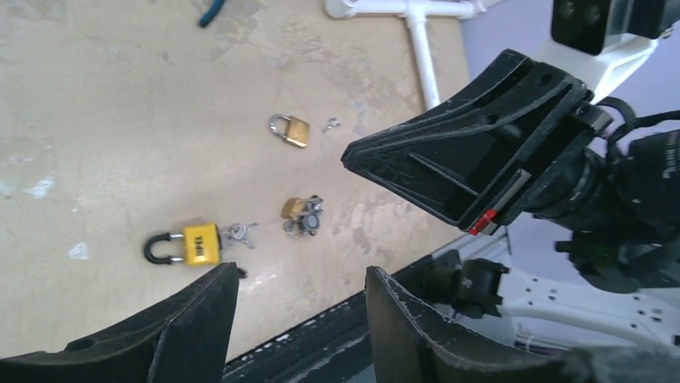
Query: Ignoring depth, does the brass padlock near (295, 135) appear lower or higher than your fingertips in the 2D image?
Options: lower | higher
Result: higher
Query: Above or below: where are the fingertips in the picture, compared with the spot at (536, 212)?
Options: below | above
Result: below
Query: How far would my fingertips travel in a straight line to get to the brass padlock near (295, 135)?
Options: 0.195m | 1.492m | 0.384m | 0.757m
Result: 0.384m
